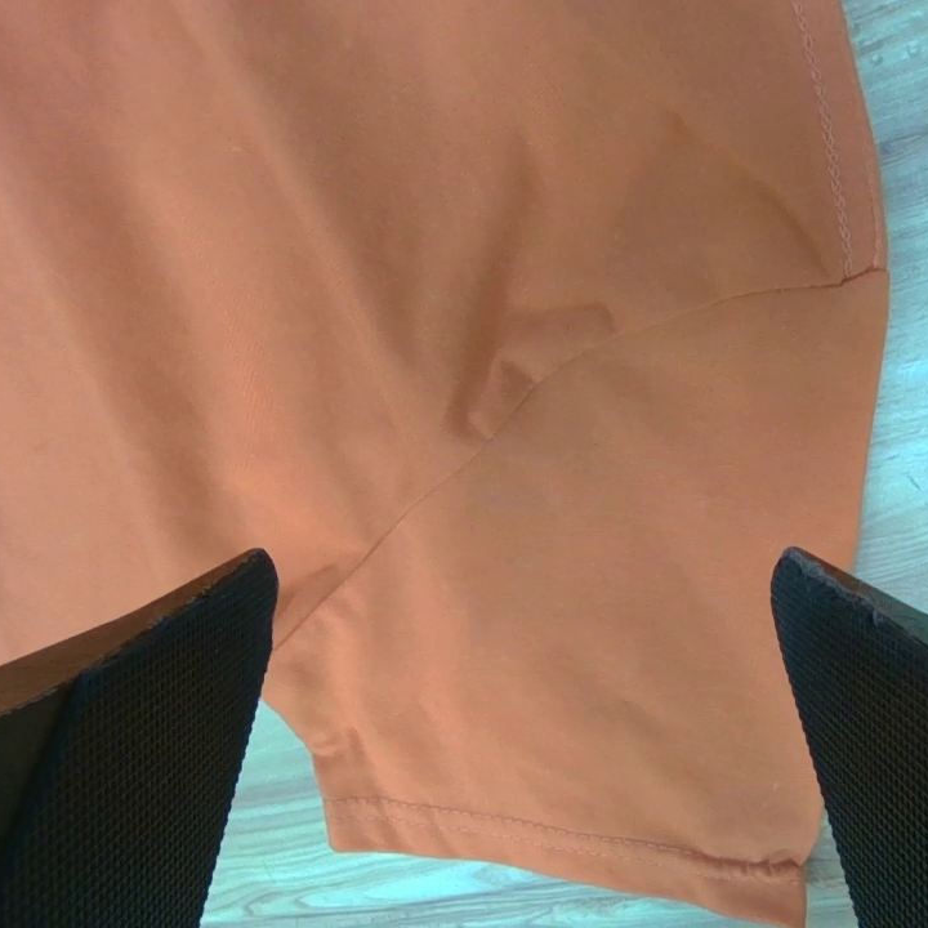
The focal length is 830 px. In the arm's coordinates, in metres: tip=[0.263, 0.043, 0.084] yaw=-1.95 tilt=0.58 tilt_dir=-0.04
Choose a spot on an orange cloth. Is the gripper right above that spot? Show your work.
Orange cloth: pixel (379, 288)
Spot straight below the gripper: (592, 436)
Offset right in the picture ≈ -0.056 m
Offset up in the picture ≈ 0.037 m
Picture right, in the arm's axes = (cos(yaw), sin(yaw)) = (cos(-1.95), sin(-1.95)) = (-0.370, -0.929)
Picture up, in the arm's axes = (-sin(yaw), cos(yaw)) = (0.929, -0.370)
Move = offset right × picture right + offset up × picture up = -0.056 × (-0.370, -0.929) + 0.037 × (0.929, -0.370) = (0.055, 0.038) m
Target = tip + move = (0.263, 0.043) + (0.055, 0.038) = (0.318, 0.081) m
Distance to move = √(0.055² + 0.038²) = 0.067 m
Lined up (within 0.02 m)? 0.067 ≥ 0.02, so no
